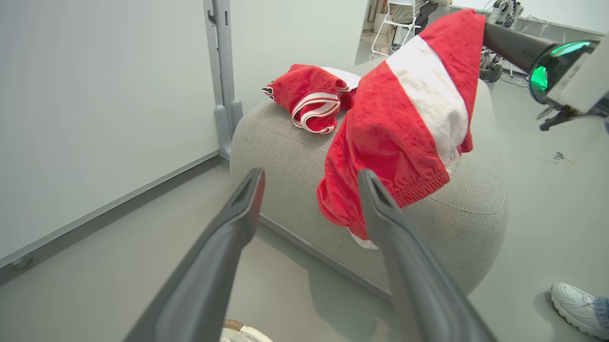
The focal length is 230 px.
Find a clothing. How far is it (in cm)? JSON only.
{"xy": [402, 138], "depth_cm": 19.6}
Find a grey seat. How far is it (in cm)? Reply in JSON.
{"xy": [459, 217], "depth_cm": 33.6}
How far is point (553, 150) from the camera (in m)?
1.304
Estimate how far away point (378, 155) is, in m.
0.222
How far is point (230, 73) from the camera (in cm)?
73.6
